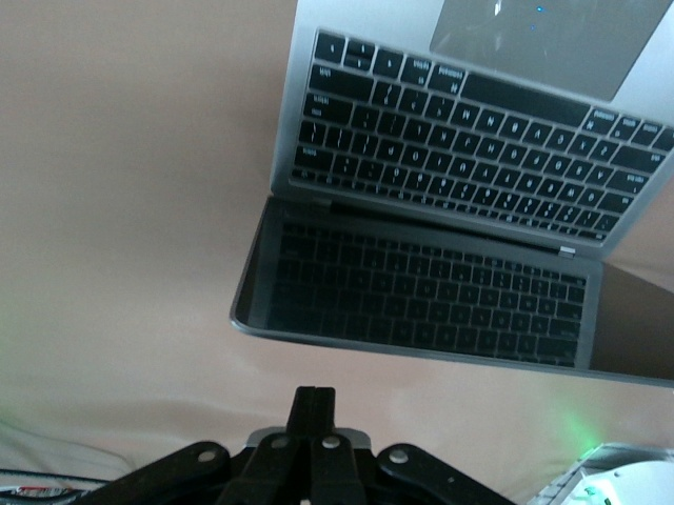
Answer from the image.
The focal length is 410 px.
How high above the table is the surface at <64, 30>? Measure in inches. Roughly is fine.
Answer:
0
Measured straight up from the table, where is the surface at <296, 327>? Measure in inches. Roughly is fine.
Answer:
7
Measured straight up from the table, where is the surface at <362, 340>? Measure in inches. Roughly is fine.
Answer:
7
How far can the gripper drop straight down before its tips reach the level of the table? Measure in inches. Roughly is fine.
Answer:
7
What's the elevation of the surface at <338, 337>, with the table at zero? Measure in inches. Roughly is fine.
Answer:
7
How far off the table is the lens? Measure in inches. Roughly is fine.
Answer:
11
